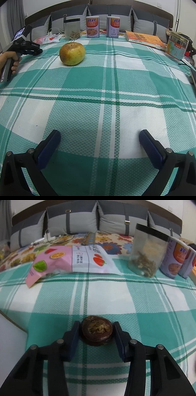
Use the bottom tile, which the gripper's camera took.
the small dark fruit seen at column 97, row 332 camera range: 10.1 centimeters.
distance camera to the bed seen at column 142, row 296: 16.1 centimeters.
proximity winner the surface at column 127, row 239 vs the surface at column 165, row 245: The surface at column 165, row 245.
the surface at column 124, row 318 depth value: 13.3 centimeters.
the surface at column 70, row 271 z distance from camera: 18.5 centimeters.
